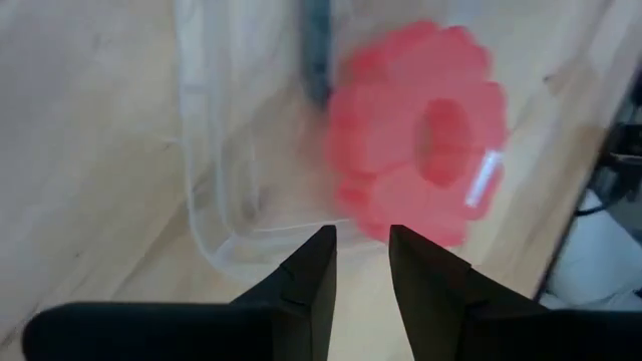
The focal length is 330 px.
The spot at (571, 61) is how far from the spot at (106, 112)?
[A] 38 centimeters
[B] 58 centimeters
[A] 38 centimeters
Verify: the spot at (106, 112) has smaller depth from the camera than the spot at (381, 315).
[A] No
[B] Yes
[B] Yes
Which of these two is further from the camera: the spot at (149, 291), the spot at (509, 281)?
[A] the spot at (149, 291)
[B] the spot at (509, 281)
[B] the spot at (509, 281)
